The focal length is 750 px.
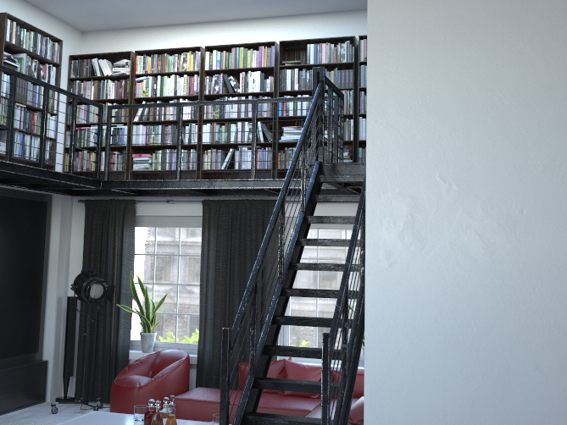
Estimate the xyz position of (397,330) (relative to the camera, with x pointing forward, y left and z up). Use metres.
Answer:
(3.44, -0.51, -0.53)

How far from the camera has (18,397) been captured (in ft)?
27.4

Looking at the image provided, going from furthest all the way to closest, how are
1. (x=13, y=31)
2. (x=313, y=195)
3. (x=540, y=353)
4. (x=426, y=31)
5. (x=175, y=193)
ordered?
(x=175, y=193)
(x=13, y=31)
(x=313, y=195)
(x=426, y=31)
(x=540, y=353)

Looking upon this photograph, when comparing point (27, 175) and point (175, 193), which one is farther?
point (175, 193)

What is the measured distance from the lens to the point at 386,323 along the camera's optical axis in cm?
346

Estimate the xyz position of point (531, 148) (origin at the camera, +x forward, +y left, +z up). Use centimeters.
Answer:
(332, -109, 28)

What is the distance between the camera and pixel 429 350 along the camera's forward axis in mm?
3398

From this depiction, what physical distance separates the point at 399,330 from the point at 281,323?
5.30ft

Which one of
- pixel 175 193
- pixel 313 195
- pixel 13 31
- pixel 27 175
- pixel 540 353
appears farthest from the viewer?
pixel 175 193

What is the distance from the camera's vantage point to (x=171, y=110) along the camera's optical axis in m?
8.65

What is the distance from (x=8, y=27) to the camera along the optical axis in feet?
24.8

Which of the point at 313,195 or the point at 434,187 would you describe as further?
the point at 313,195

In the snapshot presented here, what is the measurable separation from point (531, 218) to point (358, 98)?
486 centimetres

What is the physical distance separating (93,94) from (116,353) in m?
3.09

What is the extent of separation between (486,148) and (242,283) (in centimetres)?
536

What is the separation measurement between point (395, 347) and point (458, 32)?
1468 mm

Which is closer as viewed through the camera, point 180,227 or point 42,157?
point 42,157

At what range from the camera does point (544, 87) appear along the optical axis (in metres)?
3.32

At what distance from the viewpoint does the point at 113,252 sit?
350 inches

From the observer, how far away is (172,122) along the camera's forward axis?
28.5ft

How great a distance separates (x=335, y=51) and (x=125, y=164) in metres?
2.76

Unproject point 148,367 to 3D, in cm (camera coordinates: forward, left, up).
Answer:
(834, 148, -170)

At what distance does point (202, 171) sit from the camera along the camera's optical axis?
8.49 m
